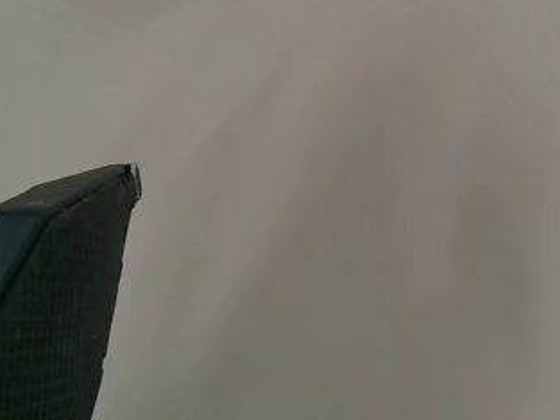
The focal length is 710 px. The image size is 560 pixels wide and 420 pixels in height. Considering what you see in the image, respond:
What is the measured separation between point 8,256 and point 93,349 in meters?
0.023

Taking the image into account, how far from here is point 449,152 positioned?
189mm

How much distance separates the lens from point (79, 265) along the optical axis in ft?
0.273

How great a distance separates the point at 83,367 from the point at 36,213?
20mm

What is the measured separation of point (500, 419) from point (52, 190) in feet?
0.331

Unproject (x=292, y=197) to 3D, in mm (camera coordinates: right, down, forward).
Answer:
(3, -3, 177)

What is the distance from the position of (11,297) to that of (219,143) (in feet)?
0.401

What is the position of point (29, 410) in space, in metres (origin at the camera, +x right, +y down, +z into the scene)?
(-0.024, 0.019, 0.072)

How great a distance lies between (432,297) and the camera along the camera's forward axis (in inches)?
6.27

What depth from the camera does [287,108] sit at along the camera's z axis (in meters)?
0.197

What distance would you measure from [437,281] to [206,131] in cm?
7.2

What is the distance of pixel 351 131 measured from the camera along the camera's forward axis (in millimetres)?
193

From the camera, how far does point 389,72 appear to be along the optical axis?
0.689 feet

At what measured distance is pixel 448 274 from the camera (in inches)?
6.42

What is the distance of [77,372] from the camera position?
3.29 inches

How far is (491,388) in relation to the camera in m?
0.145

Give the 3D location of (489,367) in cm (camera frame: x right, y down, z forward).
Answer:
(4.4, 3.3, 14.8)
